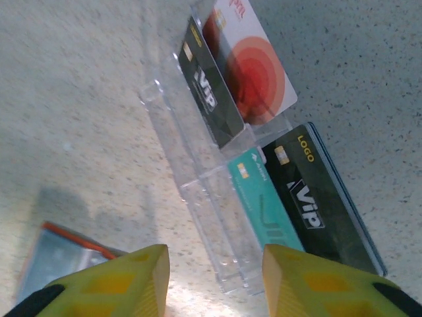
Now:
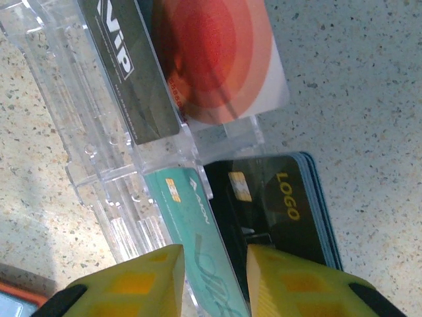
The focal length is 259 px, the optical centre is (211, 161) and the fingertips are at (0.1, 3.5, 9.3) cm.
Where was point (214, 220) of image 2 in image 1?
[269, 177]
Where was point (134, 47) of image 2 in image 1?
[217, 90]
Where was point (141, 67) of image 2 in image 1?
[221, 100]
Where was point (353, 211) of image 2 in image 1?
[396, 202]
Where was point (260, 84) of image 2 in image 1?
[282, 95]
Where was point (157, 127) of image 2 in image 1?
[231, 131]
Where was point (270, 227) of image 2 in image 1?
[301, 174]
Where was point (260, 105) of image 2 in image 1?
[284, 105]
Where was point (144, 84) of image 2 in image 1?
[222, 110]
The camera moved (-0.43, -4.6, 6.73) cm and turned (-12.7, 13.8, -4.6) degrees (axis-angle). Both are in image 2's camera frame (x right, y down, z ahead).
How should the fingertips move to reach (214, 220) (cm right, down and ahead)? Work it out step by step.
Same point in image 1: (269, 177)
Lens distortion: small
Corrected for the turn = (269, 177) rotated by (12.7, -13.8, 4.6) degrees = (207, 121)
Disparity in y = 121 − 220 = -99 px
Pixels from centre = 121 − 161 = -40 px
Depth = (focal length × move down − pixels from centre × move ahead) ÷ disparity = (259 × (-4.6) − (-40) × 6.73) ÷ (-99) = (-1191.4 − (-269.2)) ÷ (-99) = -922.2 ÷ (-99) = 9.3 cm
Right of the camera = (x − centre x) × depth ÷ focal length = (214 − 211) × 9.3 ÷ 259 = 0.1 cm
Down from the camera = (y − centre y) × depth ÷ focal length = (220 − 161) × 9.3 ÷ 259 = 2.1 cm
From the fingertips = (right, down, depth) − fingertips = (0.1, 2.1, 9.3) − (0.1, 3.5, 9.3) = (0.0, -1.4, 0.0) cm
If I closed now, would that point be between the fingertips? maybe
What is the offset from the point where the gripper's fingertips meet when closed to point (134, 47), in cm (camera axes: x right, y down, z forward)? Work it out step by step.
Same point in image 1: (217, 90)
Lens distortion: small
Corrected for the turn = (217, 90) rotated by (12.7, -13.8, 4.6) degrees = (160, 19)
Disparity in y = 19 − 47 = -28 px
Pixels from centre = 19 − 161 = -142 px
Depth = (focal length × move down − pixels from centre × move ahead) ÷ disparity = (259 × (-4.6) − (-142) × 6.73) ÷ (-28) = (-1191.4 − (-955.66)) ÷ (-28) = -235.74 ÷ (-28) = 8.4 cm
Right of the camera = (x − centre x) × depth ÷ focal length = (134 − 211) × 8.4 ÷ 259 = -2.5 cm
Down from the camera = (y − centre y) × depth ÷ focal length = (47 − 161) × 8.4 ÷ 259 = -3.7 cm
From the fingertips = (right, down, depth) − fingertips = (-2.5, -3.7, 8.4) − (0.1, 3.5, 9.3) = (-2.6, -7.2, -0.9) cm
If I closed now, would that point be between the fingertips? no
